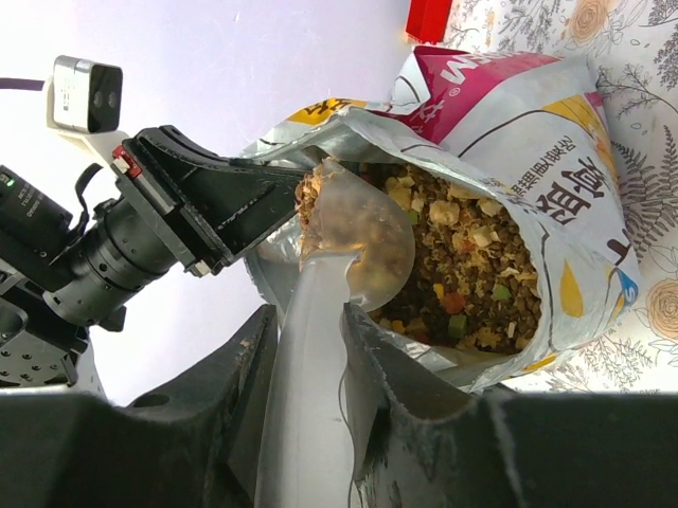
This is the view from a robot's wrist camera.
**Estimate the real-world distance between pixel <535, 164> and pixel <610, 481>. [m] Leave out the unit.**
0.271

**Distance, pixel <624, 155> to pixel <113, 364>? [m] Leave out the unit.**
0.764

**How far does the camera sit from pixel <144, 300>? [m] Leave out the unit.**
0.756

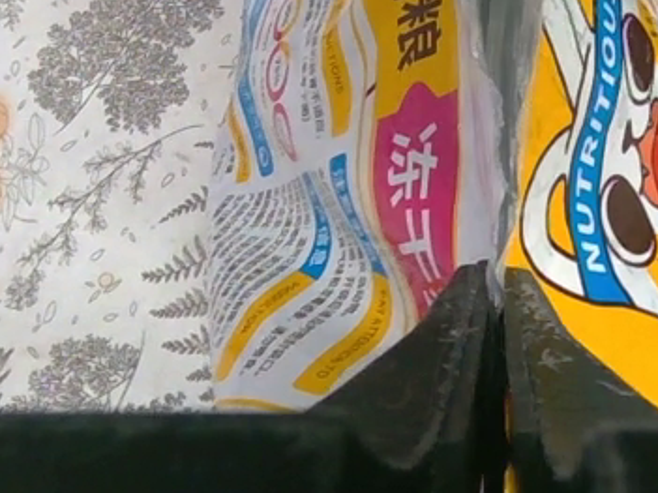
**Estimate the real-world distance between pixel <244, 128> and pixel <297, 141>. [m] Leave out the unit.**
0.048

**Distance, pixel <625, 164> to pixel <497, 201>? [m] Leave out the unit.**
0.072

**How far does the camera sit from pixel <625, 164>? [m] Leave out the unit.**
0.198

